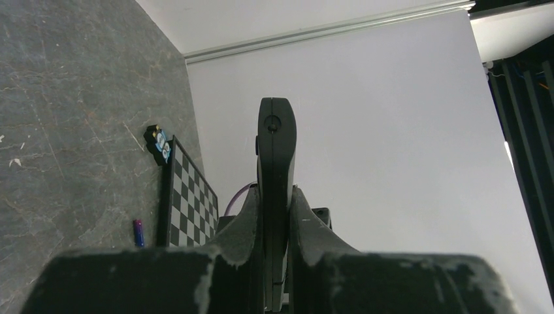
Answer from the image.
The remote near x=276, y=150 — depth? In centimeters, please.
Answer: Approximately 9.6 cm.
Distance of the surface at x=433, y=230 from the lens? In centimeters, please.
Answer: 84.6 cm.
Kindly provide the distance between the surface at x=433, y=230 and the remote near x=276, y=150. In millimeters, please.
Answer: My estimate is 907 mm.
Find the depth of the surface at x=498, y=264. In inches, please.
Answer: Its depth is about 32.7 in.
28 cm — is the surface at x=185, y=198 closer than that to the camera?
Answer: No.
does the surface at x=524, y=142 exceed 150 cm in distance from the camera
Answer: Yes.
